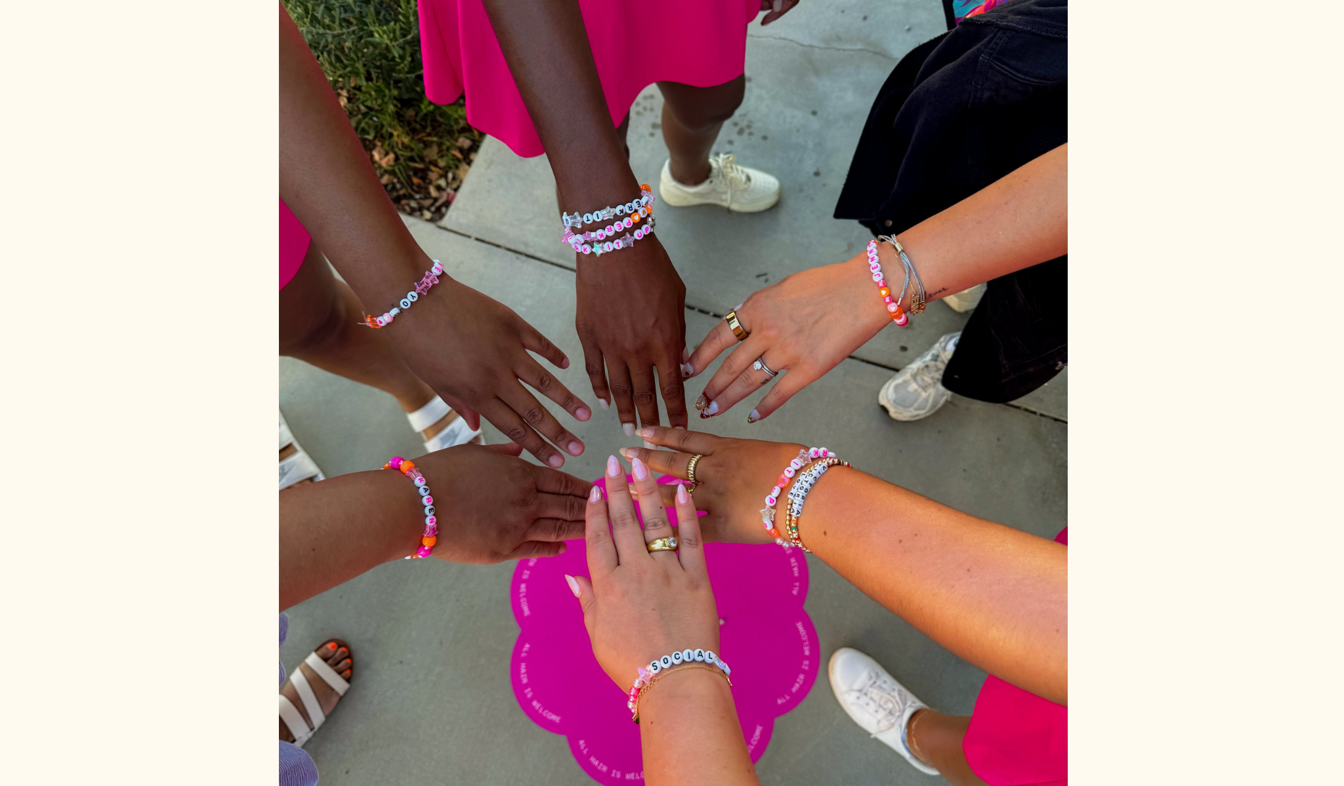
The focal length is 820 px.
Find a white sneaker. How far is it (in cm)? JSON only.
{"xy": [723, 187], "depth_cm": 169.6}
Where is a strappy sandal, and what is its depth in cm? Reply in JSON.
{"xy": [310, 697], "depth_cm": 138.4}
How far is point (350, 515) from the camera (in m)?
0.972
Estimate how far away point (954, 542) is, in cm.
87.2
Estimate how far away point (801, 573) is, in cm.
147.3
